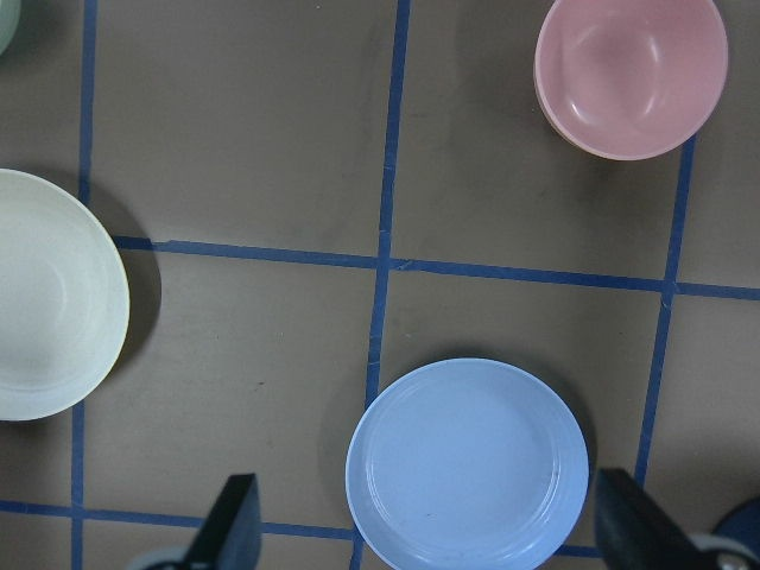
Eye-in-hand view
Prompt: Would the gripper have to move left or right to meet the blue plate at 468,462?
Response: That's right.

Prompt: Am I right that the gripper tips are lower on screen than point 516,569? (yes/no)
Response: No.

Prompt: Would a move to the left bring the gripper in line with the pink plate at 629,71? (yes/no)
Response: no

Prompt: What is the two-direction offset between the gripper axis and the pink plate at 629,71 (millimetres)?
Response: Aligning the claw with the pink plate at 629,71 in the tool frame takes 180 mm to the right and 193 mm up.

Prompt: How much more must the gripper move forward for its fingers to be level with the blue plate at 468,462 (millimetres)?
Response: Approximately 302 mm.

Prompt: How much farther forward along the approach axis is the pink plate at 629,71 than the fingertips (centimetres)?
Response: About 29.4 cm, forward only.

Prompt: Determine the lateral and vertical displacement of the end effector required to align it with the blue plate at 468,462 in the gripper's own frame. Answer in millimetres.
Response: It's 61 mm to the right and 129 mm down.

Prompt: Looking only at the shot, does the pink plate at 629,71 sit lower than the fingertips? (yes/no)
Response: No.

